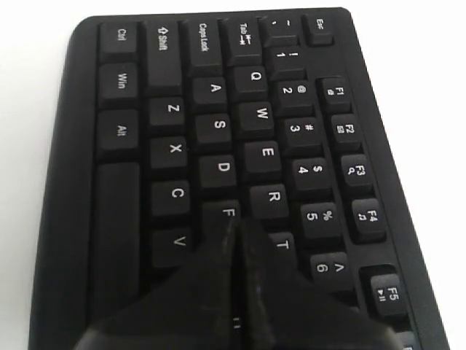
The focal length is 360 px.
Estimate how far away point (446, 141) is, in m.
0.180
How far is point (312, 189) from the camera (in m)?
0.143
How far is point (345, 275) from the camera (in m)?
0.131
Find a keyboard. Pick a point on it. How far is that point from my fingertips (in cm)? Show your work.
Where the fingertips would meet: pixel (237, 260), depth ≈ 12.0 cm
Keyboard: pixel (198, 118), depth ≈ 15.0 cm
Forward = object depth - fingertip depth = 15.0 - 12.0 = 3.0 cm
Right of the fingertips ≈ -1.6 cm
Down from the fingertips ≈ -5.1 cm
Distance = √(forward² + right² + down²) = √(3.0² + (-1.6)² + (-5.1)²) = 6.1 cm
